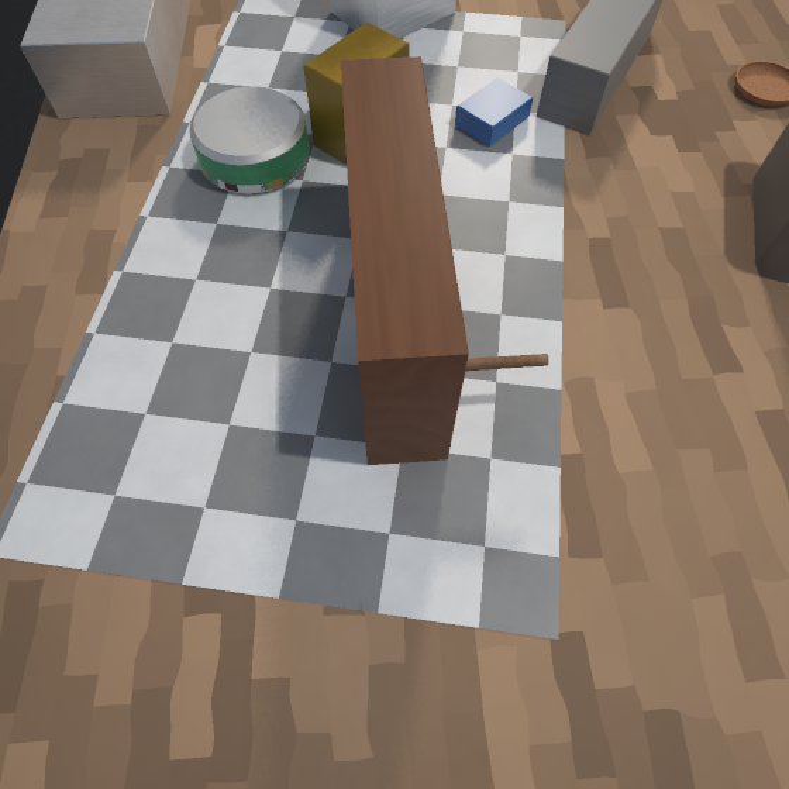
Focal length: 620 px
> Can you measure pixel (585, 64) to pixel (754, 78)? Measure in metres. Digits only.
0.186
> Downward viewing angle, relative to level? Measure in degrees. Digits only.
61
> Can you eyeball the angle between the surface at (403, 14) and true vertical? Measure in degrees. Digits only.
0
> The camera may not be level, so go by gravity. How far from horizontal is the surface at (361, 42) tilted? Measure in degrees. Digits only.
0
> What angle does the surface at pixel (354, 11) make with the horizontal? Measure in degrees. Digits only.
90
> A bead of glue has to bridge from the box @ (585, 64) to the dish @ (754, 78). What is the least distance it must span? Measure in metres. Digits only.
0.083
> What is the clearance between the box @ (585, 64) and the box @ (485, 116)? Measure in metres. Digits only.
0.006
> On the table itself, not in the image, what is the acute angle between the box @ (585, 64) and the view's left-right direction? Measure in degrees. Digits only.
61
